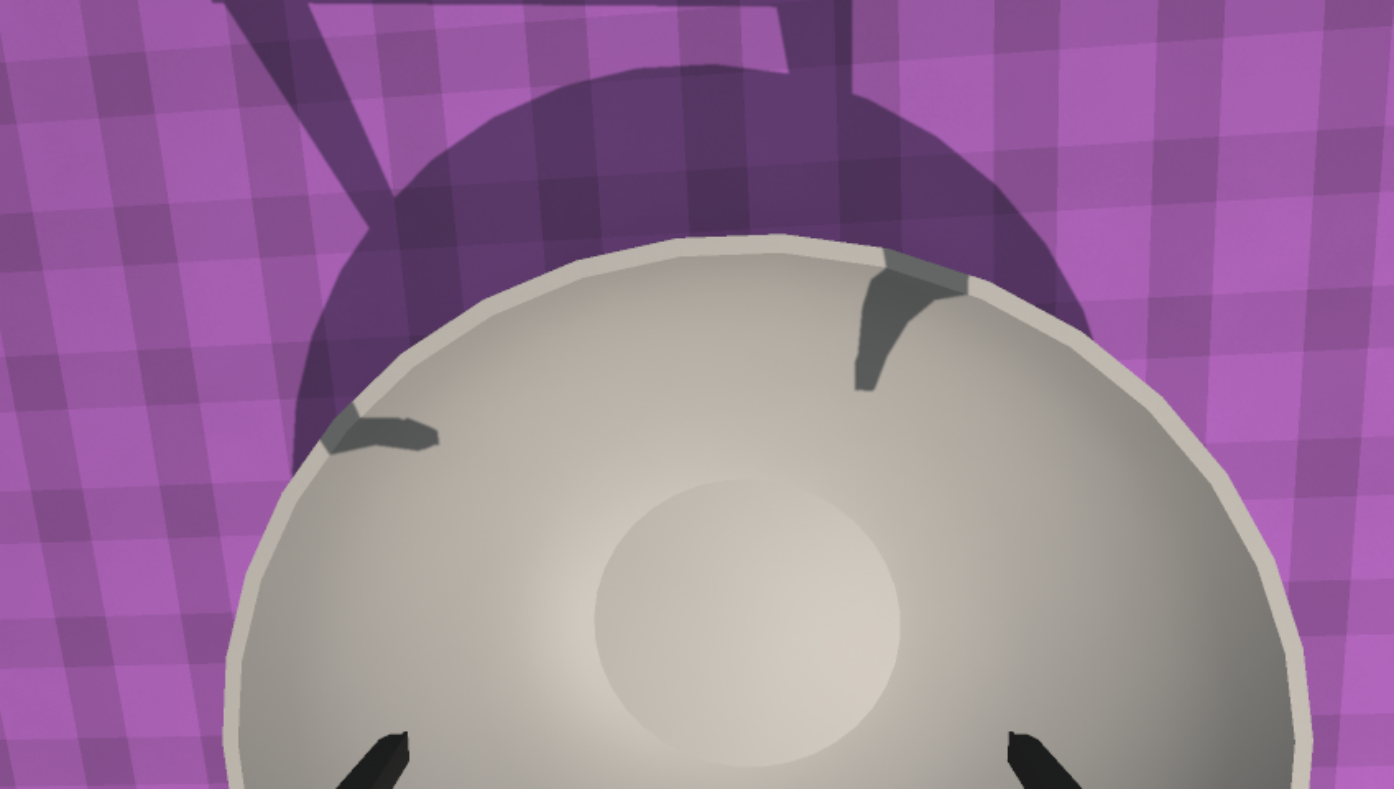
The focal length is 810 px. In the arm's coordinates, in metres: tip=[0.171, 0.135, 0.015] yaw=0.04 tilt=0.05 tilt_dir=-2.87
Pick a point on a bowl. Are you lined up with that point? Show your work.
Bowl: pixel (763, 549)
Spot straight below the gripper: (723, 533)
Gap right in the image ≈ 0.010 m
Gap up in the image ≈ -0.004 m
Image right, in the arm's axes = (cos(yaw), sin(yaw)) = (cos(0.04), sin(0.04)) = (0.999, 0.040)
Image up, in the arm's axes = (-sin(yaw), cos(yaw)) = (-0.040, 0.999)
Move = gap right × image right + gap up × image up = 0.010 × (0.999, 0.040) + (-0.004) × (-0.040, 0.999) = (0.010, -0.004) m
Target = tip + move = (0.171, 0.135) + (0.010, -0.004) = (0.181, 0.131) m
Distance to move = √(0.010² + (-0.004)²) = 0.011 m
Lined up (within 0.02 m)? 0.011 < 0.02, so yes
